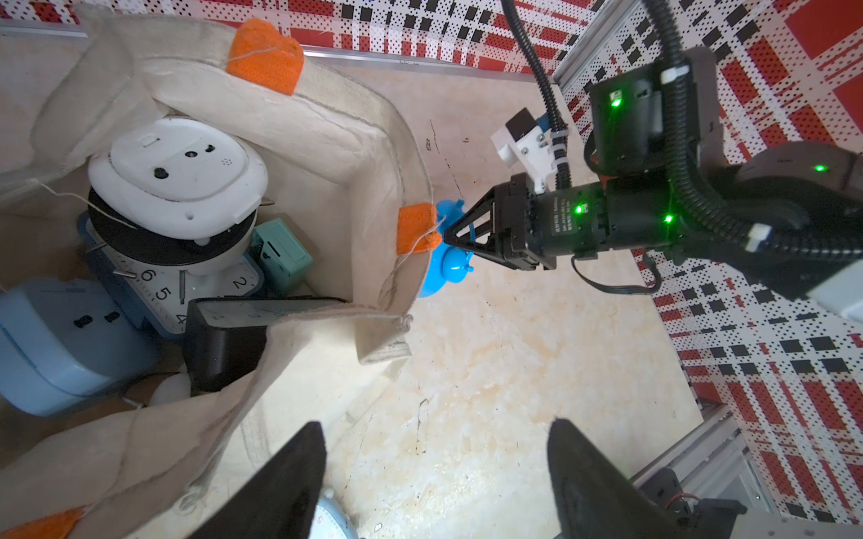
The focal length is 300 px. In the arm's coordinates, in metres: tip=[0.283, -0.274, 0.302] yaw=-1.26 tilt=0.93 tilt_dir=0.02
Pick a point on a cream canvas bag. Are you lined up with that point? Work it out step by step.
Cream canvas bag: pixel (327, 126)
Going straight down, the gripper lands at: (346, 414)
Error right in the image ≈ -0.054 m
Error up in the image ≈ 0.199 m
Image right, in the arm's axes = (cos(yaw), sin(yaw)) = (cos(-1.26), sin(-1.26)) = (0.306, -0.952)
Image up, in the arm's axes = (-sin(yaw), cos(yaw)) = (0.952, 0.306)
Move = error right × image right + error up × image up = -0.054 × (0.306, -0.952) + 0.199 × (0.952, 0.306) = (0.173, 0.112) m
Target = tip + move = (0.283, -0.274) + (0.173, 0.112) = (0.456, -0.162) m
Length of the move = √(0.173² + 0.112²) = 0.206 m
Lined up (within 0.02 m)? 0.206 ≥ 0.02, so no
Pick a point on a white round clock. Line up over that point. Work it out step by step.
White round clock: pixel (178, 172)
Going straight down, the gripper lands at: (346, 414)
Error right in the image ≈ -0.155 m
Error up in the image ≈ 0.163 m
Image right, in the arm's axes = (cos(yaw), sin(yaw)) = (cos(-1.26), sin(-1.26)) = (0.306, -0.952)
Image up, in the arm's axes = (-sin(yaw), cos(yaw)) = (0.952, 0.306)
Move = error right × image right + error up × image up = -0.155 × (0.306, -0.952) + 0.163 × (0.952, 0.306) = (0.108, 0.197) m
Target = tip + move = (0.283, -0.274) + (0.108, 0.197) = (0.391, -0.077) m
Length of the move = √(0.108² + 0.197²) = 0.225 m
Lined up before moving (within 0.02 m)? 0.225 ≥ 0.02, so no
